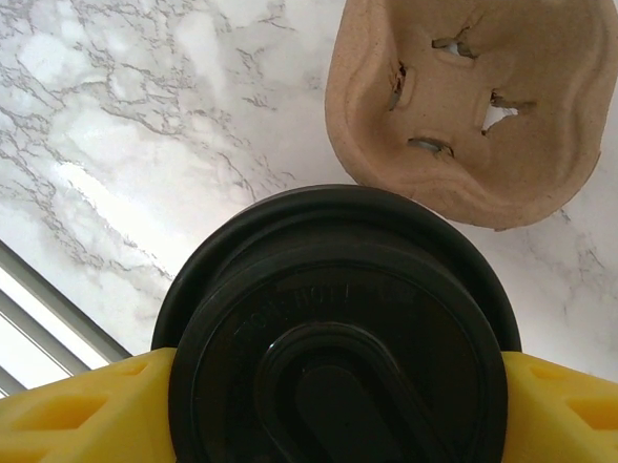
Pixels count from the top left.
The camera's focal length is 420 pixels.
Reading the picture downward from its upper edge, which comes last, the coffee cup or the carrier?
the coffee cup
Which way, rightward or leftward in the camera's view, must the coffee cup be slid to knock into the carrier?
rightward
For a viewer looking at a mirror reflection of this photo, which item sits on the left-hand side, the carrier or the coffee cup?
the carrier
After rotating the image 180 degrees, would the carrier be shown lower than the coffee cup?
yes
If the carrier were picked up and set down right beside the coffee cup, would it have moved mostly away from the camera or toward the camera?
toward the camera
